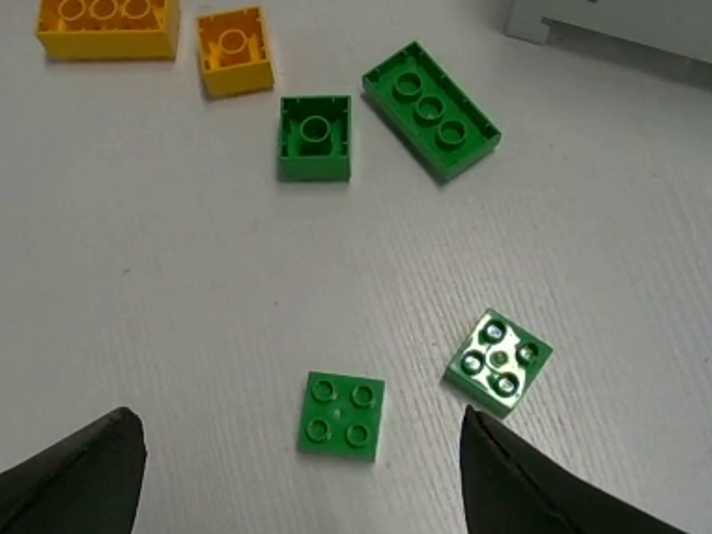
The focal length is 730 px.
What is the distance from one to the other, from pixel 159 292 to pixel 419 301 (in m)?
0.12

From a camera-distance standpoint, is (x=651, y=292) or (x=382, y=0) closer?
(x=651, y=292)

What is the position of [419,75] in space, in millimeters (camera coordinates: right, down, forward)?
(29, -88, 353)

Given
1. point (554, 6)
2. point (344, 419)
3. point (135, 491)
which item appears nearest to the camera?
point (135, 491)

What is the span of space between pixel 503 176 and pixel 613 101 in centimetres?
6.5

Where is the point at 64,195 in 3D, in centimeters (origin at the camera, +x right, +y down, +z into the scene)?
(-14.0, -3.4, 35.1)

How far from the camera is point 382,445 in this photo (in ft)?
1.00

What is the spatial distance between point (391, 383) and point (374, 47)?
169 millimetres

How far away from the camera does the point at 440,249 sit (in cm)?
33.5

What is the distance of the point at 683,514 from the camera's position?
0.954 feet

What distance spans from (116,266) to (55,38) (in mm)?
117

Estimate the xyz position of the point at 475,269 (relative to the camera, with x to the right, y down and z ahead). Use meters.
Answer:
(0.053, 0.002, 0.331)

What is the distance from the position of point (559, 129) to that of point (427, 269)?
0.09 m

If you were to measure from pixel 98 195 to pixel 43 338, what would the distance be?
0.07 metres

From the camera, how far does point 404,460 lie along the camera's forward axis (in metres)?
0.30

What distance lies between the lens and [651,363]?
1.028ft

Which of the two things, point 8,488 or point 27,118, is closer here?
point 8,488

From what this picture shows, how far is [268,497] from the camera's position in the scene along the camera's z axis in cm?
29.8

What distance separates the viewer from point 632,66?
364mm

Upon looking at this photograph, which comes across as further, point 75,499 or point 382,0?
point 382,0

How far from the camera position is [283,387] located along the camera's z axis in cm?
31.5

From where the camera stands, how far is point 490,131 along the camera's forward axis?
343 millimetres

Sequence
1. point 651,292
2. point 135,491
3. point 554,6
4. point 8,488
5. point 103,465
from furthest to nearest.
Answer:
point 554,6
point 651,292
point 135,491
point 103,465
point 8,488
